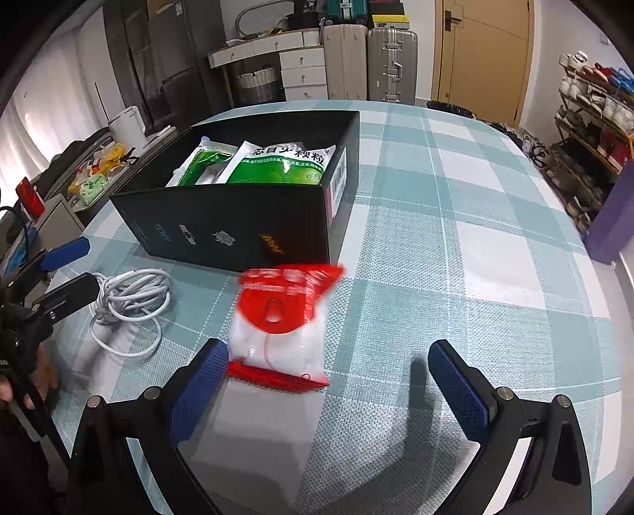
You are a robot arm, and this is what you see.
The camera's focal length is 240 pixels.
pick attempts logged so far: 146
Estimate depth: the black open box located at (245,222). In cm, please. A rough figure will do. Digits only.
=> 12
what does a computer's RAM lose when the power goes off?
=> its stored data
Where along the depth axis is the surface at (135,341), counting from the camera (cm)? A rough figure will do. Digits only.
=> 13
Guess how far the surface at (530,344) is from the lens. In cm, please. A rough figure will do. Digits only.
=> 12
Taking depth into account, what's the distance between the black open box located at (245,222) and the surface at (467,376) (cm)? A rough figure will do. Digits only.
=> 12
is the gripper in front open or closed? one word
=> Open
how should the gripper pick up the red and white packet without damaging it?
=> gently, with a light squeeze
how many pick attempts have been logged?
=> 146 pick attempts have been logged so far.
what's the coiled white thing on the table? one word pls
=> Cable
